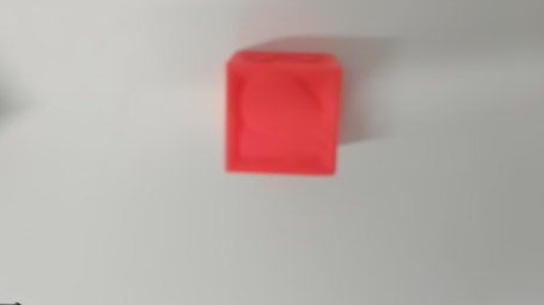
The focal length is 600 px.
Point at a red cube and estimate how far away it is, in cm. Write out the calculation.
Location: (283, 95)
Opposite edges: (227, 111), (338, 114)
Apparent size = sqrt((338 - 227)^2 + (114 - 111)^2) = 111 px
True size ≈ 5.2 cm
Depth = focal length * true size / apparent size = 600 * 5.2 / 111 = 28.1 cm
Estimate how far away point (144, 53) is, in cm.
32.7
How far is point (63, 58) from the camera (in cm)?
32.8
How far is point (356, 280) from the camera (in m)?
0.365
